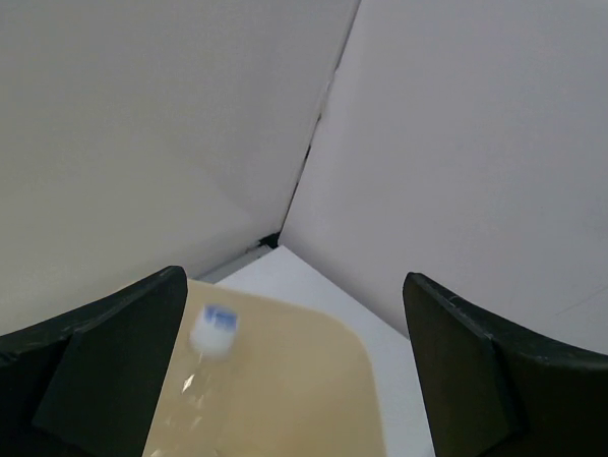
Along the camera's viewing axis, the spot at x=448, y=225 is 24.4 in out.
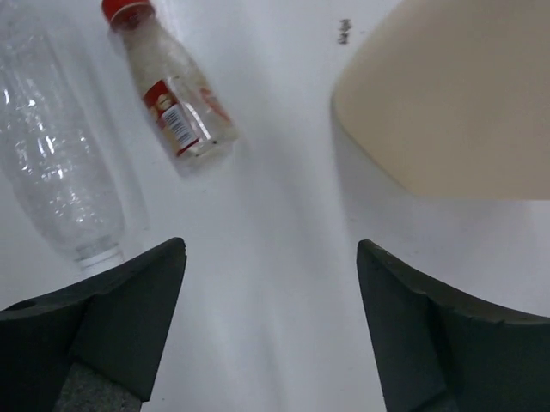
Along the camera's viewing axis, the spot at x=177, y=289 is 5.3 in out.
